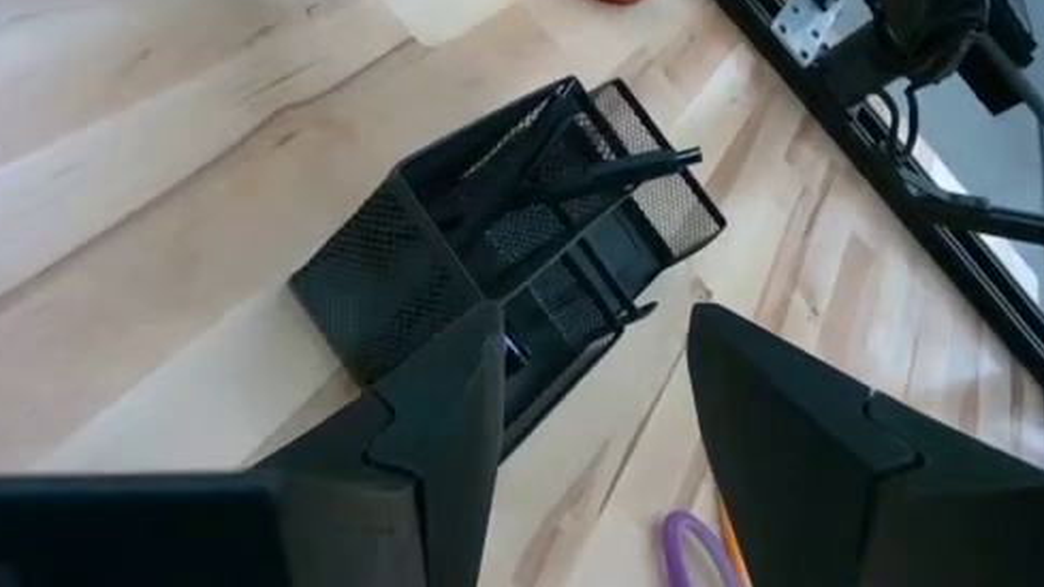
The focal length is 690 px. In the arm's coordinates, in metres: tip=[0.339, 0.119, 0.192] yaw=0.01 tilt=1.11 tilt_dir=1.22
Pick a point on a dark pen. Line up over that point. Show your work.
Dark pen: at (637, 169)
Where the gripper would land: (248, 542)
Offset right in the image ≈ 0.088 m
Offset up in the image ≈ 0.129 m
Image right, in the arm's axes = (cos(yaw), sin(yaw)) = (cos(0.01), sin(0.01)) = (1.000, 0.010)
Image up, in the arm's axes = (-sin(yaw), cos(yaw)) = (-0.010, 1.000)
Move = offset right · image right + offset up · image up = 0.088 · (1.000, 0.010) + 0.129 · (-0.010, 1.000) = (0.087, 0.130) m
Goal = tip + move = (0.339, 0.119) + (0.087, 0.130) = (0.426, 0.249) m
Distance to move = √(0.087² + 0.130²) = 0.156 m
Already lined up (within 0.02 m)? 0.156 ≥ 0.02, so no
